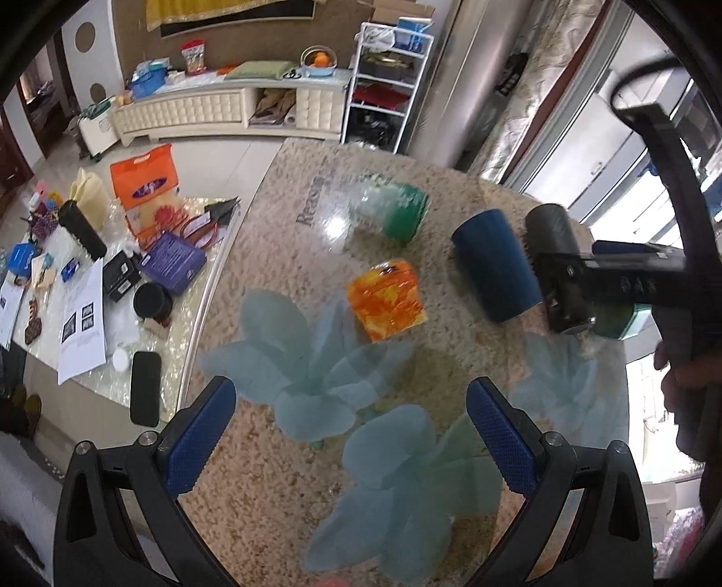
Do you know how wide the orange cup is in inches? Number only.
=> 2.4
For this image, determine the depth of the orange cup. Measure in inches. Number only.
=> 9.1
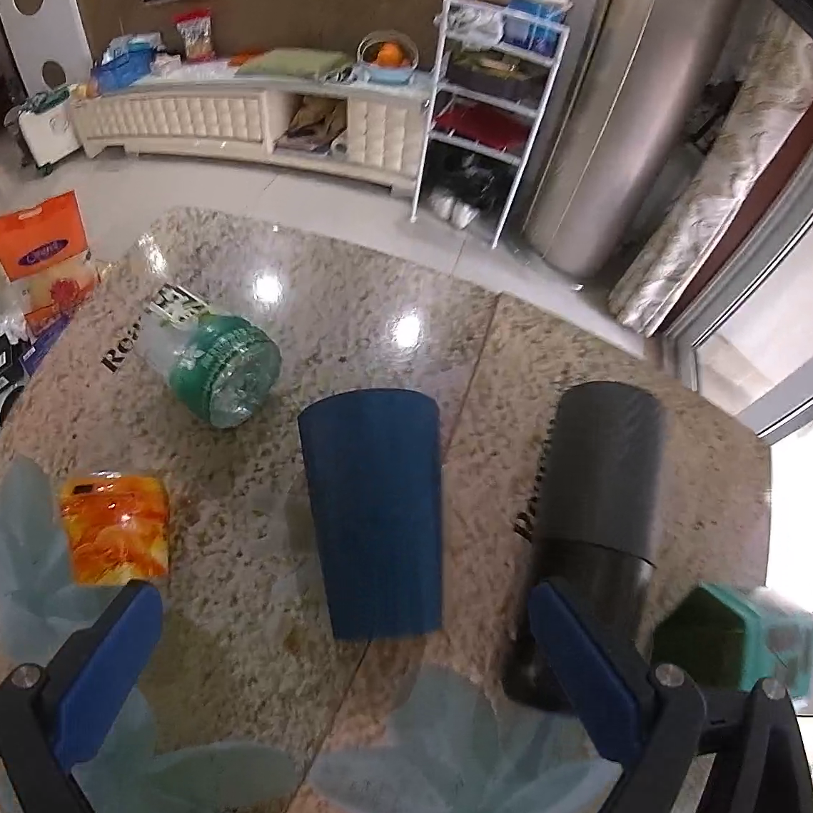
For this image, determine the depth of the dark blue cup at (x=371, y=513). Measure in inches. Number only.
=> 8.1
